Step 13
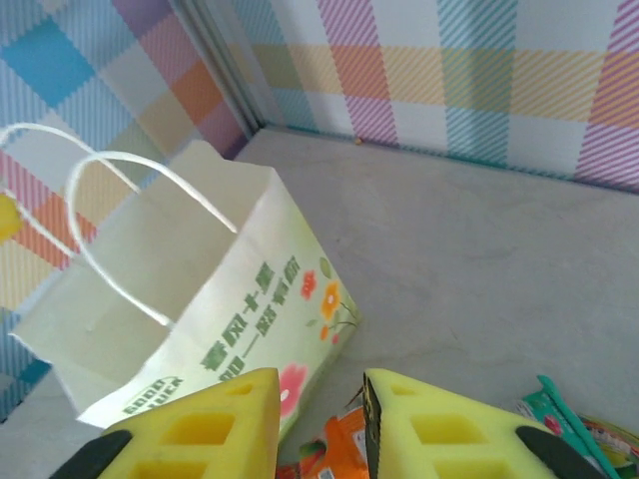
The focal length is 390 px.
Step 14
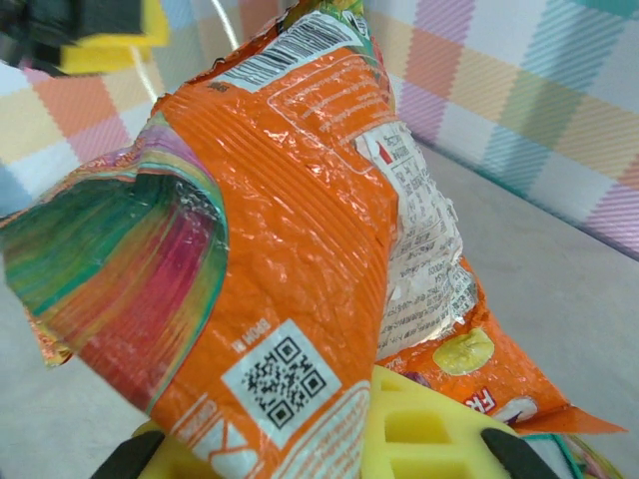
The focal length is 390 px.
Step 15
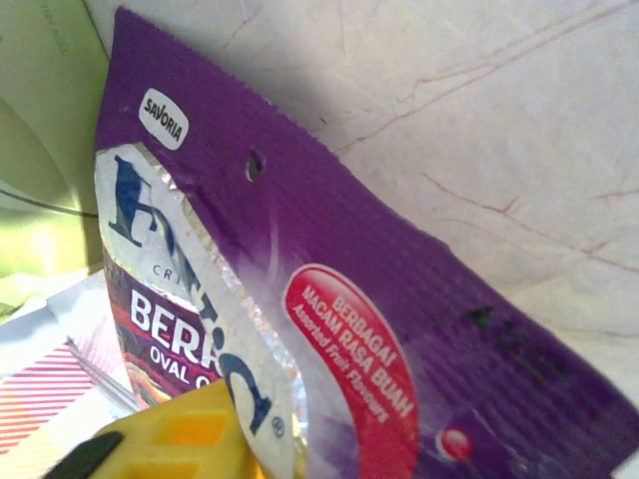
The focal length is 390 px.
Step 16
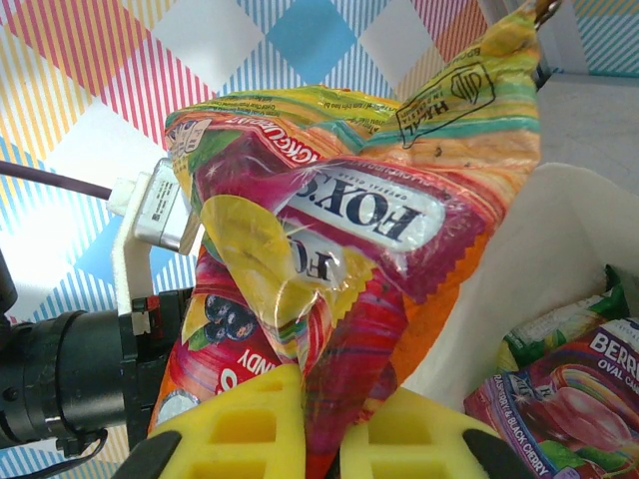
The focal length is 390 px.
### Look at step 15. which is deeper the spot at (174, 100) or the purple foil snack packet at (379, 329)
spot at (174, 100)

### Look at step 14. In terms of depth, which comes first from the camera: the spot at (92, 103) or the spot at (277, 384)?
spot at (277, 384)

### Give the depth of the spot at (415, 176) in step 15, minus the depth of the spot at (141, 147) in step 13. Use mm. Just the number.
-609

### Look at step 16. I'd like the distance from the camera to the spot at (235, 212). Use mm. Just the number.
83

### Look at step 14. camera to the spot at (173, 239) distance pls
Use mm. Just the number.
58

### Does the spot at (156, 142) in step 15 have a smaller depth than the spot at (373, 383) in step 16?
No

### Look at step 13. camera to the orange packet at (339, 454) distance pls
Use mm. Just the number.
342

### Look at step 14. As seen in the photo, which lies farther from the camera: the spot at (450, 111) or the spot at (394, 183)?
spot at (450, 111)

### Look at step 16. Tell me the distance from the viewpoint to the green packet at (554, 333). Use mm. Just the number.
282

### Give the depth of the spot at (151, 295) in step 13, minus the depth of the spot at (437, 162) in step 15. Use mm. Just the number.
290

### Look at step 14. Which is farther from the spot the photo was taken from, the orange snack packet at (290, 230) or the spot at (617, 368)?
spot at (617, 368)

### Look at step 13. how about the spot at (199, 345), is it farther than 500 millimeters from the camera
No

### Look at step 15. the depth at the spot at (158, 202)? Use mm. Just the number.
79

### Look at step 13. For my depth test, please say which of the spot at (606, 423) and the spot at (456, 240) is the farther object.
spot at (456, 240)

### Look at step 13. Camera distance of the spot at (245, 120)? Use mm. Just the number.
838

